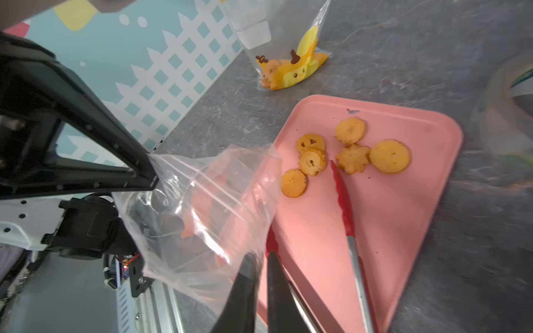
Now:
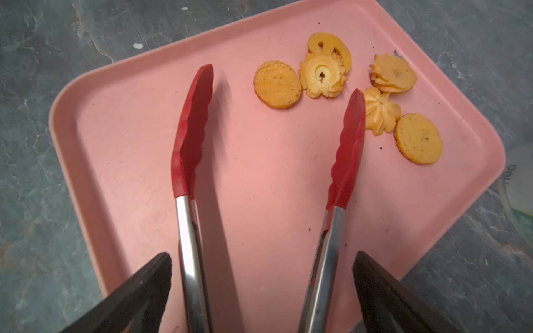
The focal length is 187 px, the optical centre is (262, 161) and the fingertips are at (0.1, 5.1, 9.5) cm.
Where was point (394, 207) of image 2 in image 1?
[397, 211]
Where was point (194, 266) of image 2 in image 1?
[298, 303]
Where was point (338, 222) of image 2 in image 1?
[353, 244]
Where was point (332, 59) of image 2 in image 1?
[311, 152]
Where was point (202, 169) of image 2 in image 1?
[281, 251]
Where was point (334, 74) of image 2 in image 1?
[316, 158]
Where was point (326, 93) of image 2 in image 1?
[318, 170]
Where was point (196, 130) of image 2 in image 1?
[268, 235]
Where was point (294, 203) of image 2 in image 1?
[334, 243]
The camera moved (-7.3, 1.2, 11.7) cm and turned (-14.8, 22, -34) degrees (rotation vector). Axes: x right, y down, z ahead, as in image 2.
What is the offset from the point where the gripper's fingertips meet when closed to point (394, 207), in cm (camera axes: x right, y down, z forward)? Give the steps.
In image 1: (397, 211)
Lens distortion: small
With the camera's turn undone = (397, 211) rotated by (14.8, -22, 34) degrees = (280, 195)
Disparity in x = 280 - 394 = -114 px
Pixels from centre = 280 - 262 = 18 px
Depth = (focal length · move right - pixels from centre · move ahead) / disparity = (187 · (-7.3) - 18 · 11.7) / (-114) = (-1365.1 - 210.6) / (-114) = -1575.7 / (-114) = 13.8 cm
Right of the camera ≈ 9.7 cm
Down from the camera ≈ 3.2 cm
From the fingertips = (right, down, depth) - fingertips = (9.7, 3.2, 13.8) - (0.1, 5.1, 9.5) = (9.6, -1.9, 4.3) cm
Would closing now pinch that exact spot? no
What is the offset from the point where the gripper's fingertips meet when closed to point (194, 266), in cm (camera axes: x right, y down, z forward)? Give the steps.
In image 1: (298, 303)
Lens distortion: small, but non-square pixels can throw off triangulation
Estimated depth ≈ 9.5 cm
Right of the camera ≈ -3.4 cm
Down from the camera ≈ 5.0 cm
From the fingertips = (right, down, depth) - fingertips = (-3.4, 5.0, 9.5) - (0.1, 5.1, 9.5) = (-3.5, -0.1, 0.0) cm
Would closing now pinch that exact spot? maybe
